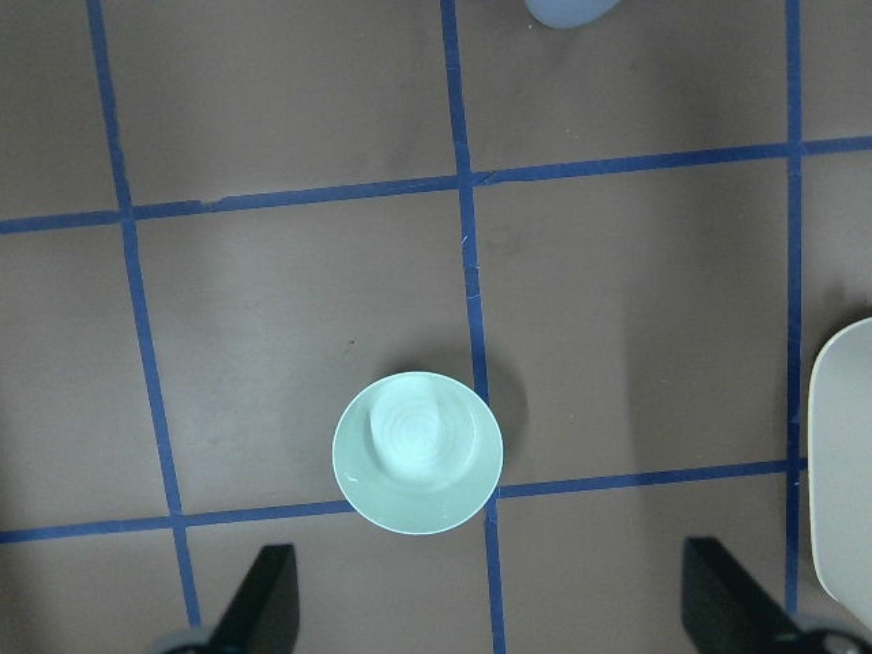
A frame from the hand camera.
What's the actual width across the mint-green bowl (inches)?
Answer:
4.8
